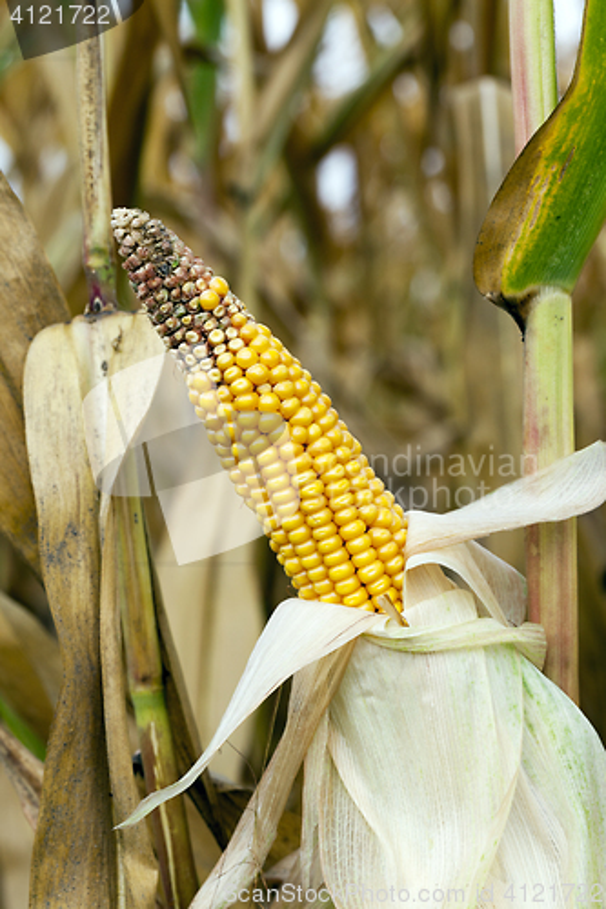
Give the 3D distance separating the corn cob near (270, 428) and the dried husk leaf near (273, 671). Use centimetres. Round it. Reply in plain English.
The distance of the corn cob near (270, 428) from the dried husk leaf near (273, 671) is about 8 centimeters.
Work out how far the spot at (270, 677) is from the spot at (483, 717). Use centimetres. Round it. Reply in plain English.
Between the spot at (270, 677) and the spot at (483, 717), the distance is 7 centimeters.
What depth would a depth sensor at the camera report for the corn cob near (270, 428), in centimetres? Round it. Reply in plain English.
The depth of the corn cob near (270, 428) is 31 centimeters.
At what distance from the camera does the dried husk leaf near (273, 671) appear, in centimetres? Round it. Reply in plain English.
The camera is separated from the dried husk leaf near (273, 671) by 29 centimeters.
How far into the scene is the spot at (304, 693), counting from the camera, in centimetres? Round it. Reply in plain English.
Relative to the camera, the spot at (304, 693) sits at a depth of 30 centimeters.
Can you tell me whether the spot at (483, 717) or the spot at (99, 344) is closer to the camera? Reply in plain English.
For the spot at (483, 717) versus the spot at (99, 344), closer to the camera is the spot at (483, 717).
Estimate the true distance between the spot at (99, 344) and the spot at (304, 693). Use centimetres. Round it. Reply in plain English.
The 3D distance between the spot at (99, 344) and the spot at (304, 693) comes to 15 centimeters.
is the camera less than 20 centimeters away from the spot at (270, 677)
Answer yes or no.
No.
